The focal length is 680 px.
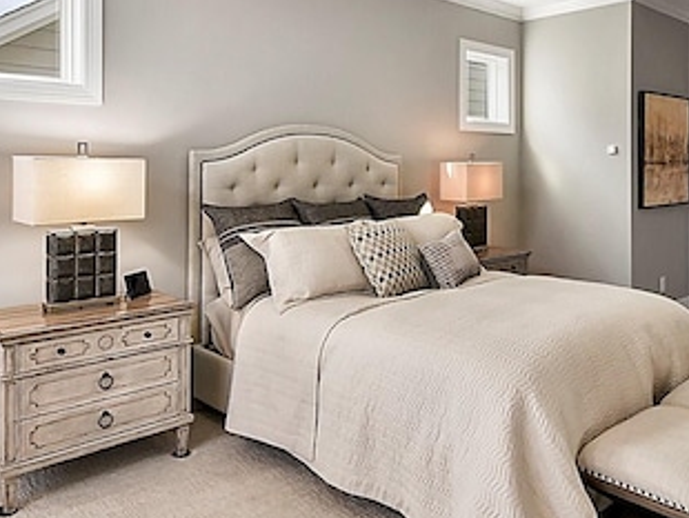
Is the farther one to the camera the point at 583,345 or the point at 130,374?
the point at 130,374

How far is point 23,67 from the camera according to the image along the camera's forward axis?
3252 millimetres

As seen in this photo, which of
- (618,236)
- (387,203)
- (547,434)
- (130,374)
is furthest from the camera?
(618,236)

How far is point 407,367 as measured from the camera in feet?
8.23

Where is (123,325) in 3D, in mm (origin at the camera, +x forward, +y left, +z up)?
(3045, 940, -270)

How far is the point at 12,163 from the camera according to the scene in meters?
3.14

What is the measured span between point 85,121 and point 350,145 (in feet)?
5.47

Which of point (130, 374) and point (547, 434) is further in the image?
point (130, 374)

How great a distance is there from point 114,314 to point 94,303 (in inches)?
7.6

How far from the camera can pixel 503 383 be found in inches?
87.1

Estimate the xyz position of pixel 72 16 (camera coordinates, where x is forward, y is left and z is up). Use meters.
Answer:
(3.30, 1.33, 1.19)

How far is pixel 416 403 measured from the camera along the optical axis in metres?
2.45

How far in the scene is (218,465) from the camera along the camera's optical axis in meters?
3.24

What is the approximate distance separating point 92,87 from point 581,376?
102 inches

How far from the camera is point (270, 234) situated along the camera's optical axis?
3.43 meters

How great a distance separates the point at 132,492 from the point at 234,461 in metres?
0.47

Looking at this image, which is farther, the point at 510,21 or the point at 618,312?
the point at 510,21

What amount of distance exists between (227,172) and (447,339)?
6.03 feet

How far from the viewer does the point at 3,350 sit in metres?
2.76

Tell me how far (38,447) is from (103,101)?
1601 millimetres

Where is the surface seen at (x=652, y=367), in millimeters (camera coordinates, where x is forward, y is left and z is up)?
(2642, -1200, -415)

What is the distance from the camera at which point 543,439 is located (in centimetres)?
214

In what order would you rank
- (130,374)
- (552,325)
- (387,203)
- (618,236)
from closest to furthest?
(552,325) → (130,374) → (387,203) → (618,236)
